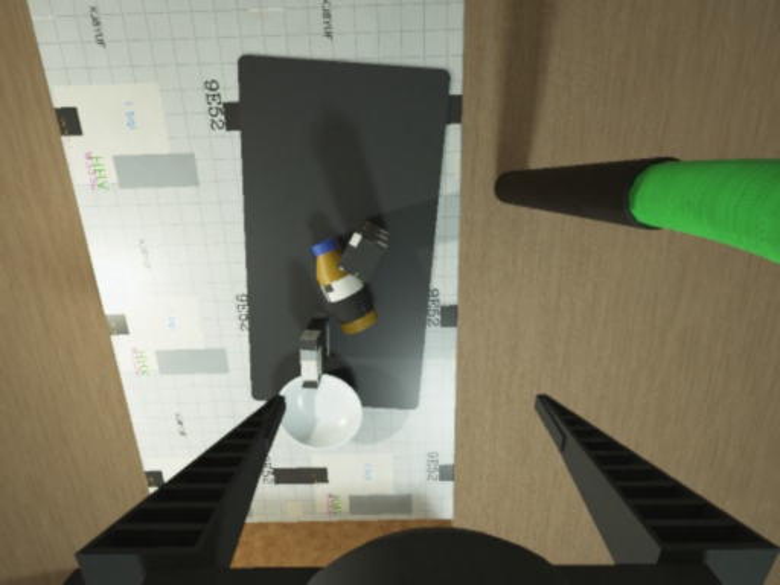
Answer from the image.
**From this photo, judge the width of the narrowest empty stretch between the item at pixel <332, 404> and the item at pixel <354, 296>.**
6.8 cm

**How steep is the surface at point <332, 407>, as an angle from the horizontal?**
1°

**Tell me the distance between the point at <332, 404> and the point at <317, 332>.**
16.1 cm

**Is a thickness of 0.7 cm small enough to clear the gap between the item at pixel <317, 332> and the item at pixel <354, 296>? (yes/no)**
yes

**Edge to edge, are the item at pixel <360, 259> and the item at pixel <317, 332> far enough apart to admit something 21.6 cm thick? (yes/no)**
no

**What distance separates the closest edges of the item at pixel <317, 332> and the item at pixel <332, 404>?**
1.1 cm

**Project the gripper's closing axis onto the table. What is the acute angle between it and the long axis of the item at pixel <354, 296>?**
67°

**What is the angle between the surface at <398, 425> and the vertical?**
90°

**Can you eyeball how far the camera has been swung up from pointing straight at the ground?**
16°

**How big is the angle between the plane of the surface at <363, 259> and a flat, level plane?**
0°

